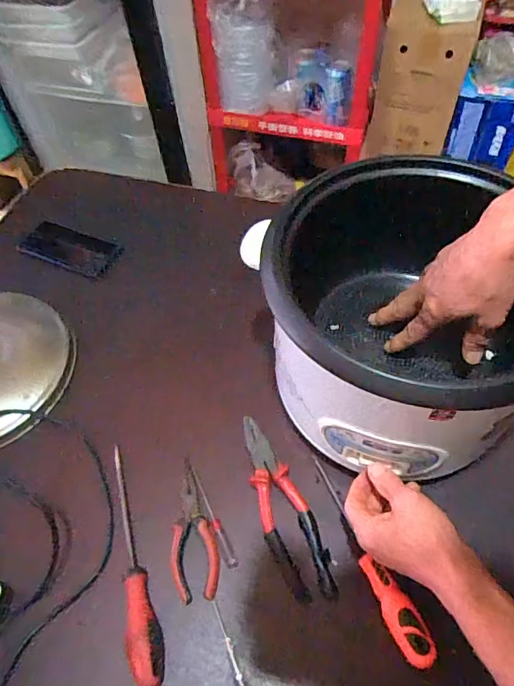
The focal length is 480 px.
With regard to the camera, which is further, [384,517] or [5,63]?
[5,63]

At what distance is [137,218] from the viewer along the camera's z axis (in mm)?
837

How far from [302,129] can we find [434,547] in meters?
1.22

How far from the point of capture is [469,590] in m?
0.37

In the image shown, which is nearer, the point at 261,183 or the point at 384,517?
the point at 384,517

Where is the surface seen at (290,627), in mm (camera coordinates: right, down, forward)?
(34, 289, 488)

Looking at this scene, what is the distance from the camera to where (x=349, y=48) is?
3.873ft

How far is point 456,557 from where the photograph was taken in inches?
15.24

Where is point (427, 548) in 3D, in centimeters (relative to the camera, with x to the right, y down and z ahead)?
(14.1, 16.9, 39.6)

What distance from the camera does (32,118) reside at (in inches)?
53.86

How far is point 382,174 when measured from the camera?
0.53 m

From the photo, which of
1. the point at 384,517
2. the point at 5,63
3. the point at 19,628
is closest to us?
the point at 384,517

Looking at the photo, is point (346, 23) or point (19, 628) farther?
point (346, 23)

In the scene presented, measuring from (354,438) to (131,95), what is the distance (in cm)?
120.4

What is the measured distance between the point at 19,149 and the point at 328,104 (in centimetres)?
91.7

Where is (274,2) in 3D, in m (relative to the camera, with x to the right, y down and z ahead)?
(0.040, -0.797, 1.126)

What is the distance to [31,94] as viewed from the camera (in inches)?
52.12

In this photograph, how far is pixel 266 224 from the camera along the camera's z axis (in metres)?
0.52

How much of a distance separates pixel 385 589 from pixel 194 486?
0.23 metres

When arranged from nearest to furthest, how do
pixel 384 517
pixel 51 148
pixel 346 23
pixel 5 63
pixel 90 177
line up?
pixel 384 517
pixel 90 177
pixel 346 23
pixel 5 63
pixel 51 148

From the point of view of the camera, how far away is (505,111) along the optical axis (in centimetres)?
116.1

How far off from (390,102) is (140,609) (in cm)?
125.7

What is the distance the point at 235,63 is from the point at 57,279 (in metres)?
0.83
